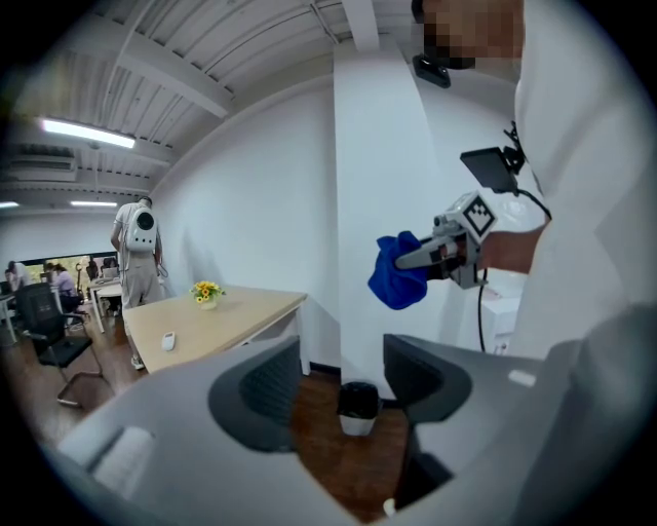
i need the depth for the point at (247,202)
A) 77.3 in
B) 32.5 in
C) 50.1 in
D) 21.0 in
C) 50.1 in
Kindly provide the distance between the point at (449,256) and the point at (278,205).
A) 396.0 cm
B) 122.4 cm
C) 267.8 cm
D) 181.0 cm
B) 122.4 cm
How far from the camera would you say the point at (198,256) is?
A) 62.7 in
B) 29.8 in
A) 62.7 in
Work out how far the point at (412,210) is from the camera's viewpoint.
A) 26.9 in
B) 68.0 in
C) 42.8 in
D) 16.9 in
A) 26.9 in
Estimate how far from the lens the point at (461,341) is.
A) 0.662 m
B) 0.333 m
A) 0.662 m
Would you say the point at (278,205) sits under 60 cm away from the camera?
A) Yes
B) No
B) No
